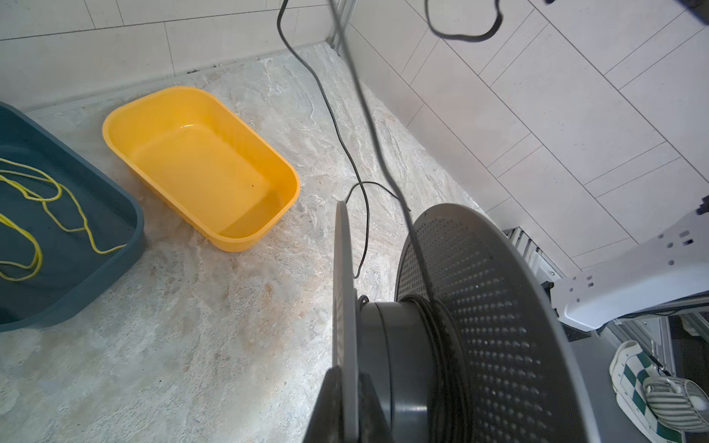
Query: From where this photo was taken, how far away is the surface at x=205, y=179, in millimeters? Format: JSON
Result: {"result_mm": 397}
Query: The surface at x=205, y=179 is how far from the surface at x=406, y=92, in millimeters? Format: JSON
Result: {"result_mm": 586}
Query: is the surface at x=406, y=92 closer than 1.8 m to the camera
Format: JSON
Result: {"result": true}
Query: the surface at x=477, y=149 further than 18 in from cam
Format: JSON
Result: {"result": true}
